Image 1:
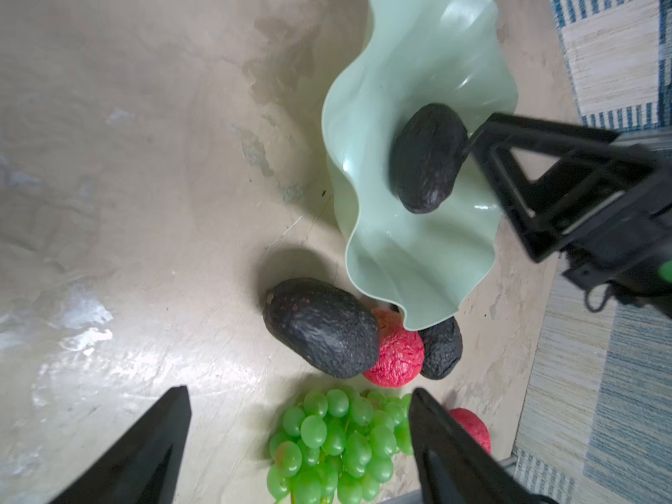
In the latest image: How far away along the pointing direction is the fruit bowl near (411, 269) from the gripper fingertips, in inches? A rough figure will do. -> 6
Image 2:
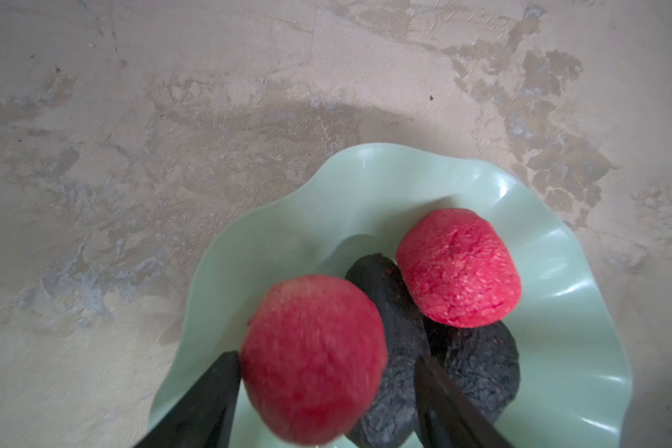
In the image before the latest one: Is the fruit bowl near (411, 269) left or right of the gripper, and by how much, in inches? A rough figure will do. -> right 4
